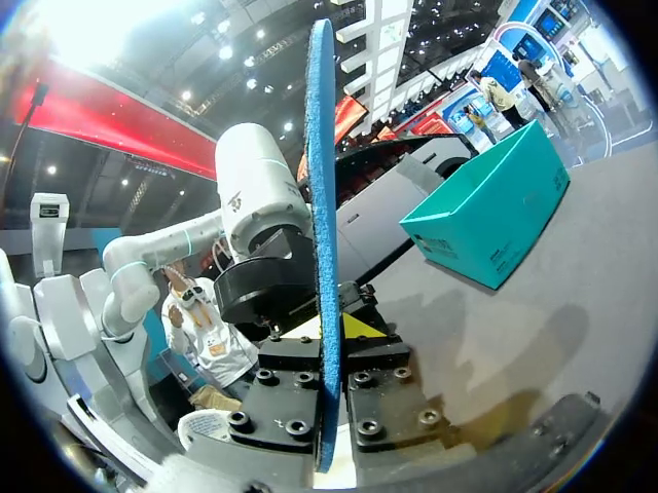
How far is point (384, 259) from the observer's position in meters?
2.559

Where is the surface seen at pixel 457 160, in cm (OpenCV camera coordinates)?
(158.7, -98.6, 236.9)

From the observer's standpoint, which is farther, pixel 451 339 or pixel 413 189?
pixel 413 189

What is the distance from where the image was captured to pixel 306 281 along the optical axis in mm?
167

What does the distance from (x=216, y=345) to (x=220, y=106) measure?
5.706 m

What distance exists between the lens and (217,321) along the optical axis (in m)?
1.133

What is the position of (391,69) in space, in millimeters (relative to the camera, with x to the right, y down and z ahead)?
(2058, -6032, 5926)

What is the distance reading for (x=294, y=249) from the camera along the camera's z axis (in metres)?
0.185

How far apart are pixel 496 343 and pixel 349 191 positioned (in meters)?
2.705

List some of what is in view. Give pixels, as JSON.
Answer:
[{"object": "insole", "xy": [321, 205]}]

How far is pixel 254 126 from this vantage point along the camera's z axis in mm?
276

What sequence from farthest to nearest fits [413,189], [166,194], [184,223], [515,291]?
[166,194] > [413,189] > [184,223] > [515,291]

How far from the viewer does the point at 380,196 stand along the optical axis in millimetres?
2507

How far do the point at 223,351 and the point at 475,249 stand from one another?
129.1 cm

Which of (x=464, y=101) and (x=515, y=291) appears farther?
(x=464, y=101)

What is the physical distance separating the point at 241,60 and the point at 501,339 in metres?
6.037

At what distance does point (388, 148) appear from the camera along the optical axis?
2488 mm

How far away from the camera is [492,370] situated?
0.147 meters
